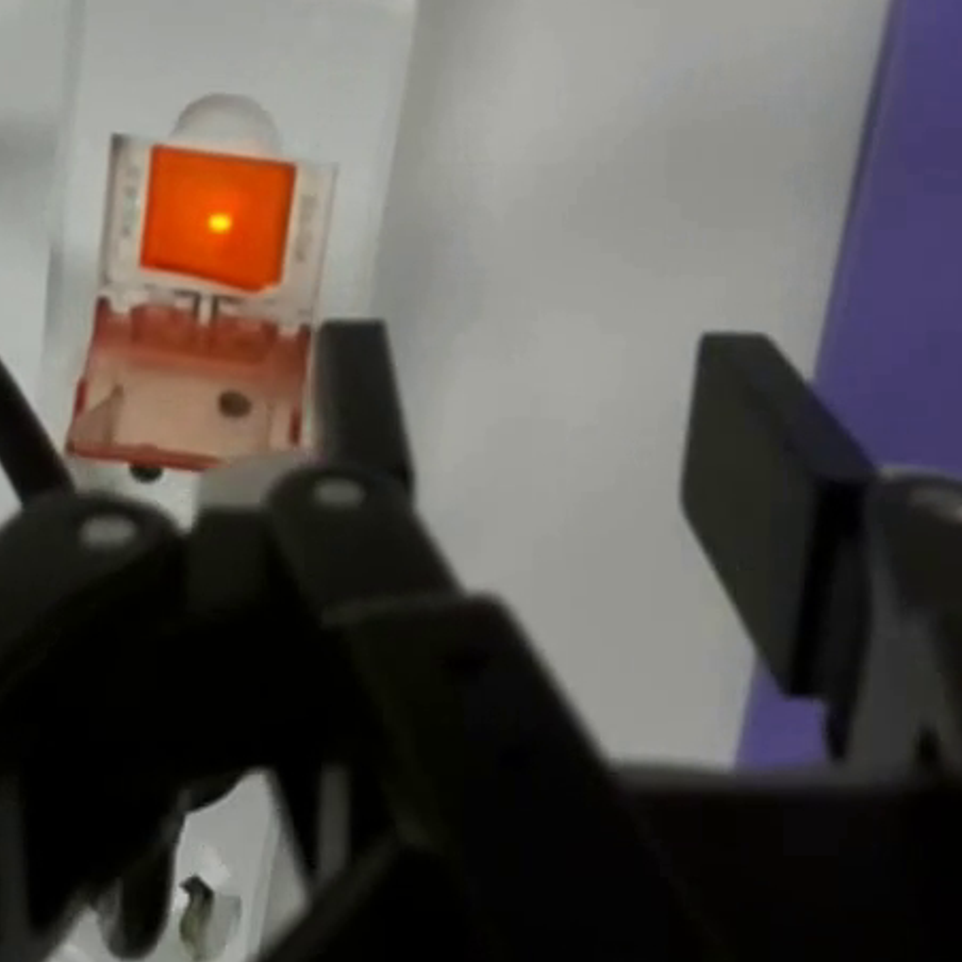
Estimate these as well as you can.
The real width of the orange switch @ column 218, row 196 is roughly 2.2 centimetres.
In this image, the depth of the orange switch @ column 218, row 196 is roughly 23.8 centimetres.
